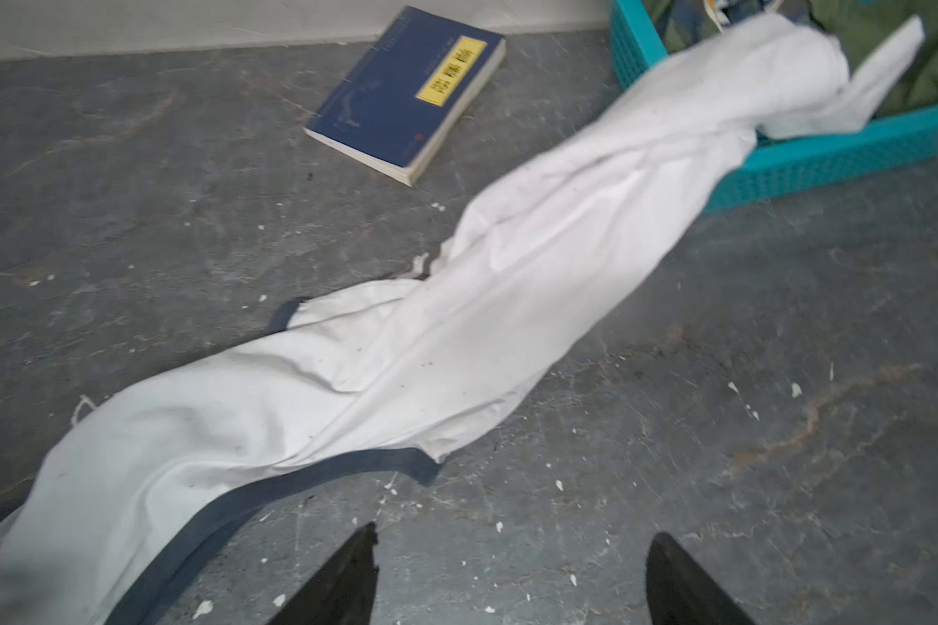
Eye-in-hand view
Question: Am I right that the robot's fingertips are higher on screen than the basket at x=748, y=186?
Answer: no

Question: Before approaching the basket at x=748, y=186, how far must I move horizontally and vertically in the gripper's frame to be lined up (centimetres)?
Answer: right by 18.9 cm, up by 5.2 cm

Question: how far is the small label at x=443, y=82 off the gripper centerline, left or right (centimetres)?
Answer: left by 6.4 cm

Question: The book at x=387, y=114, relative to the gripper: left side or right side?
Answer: left

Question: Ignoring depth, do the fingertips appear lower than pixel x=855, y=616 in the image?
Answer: no

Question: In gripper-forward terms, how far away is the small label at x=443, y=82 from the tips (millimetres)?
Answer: 381 mm

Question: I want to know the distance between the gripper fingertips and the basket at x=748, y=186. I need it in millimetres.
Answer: 316 mm

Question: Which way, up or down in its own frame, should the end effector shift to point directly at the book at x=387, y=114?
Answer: up

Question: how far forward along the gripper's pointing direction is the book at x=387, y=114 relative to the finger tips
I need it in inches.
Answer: 14.0 in

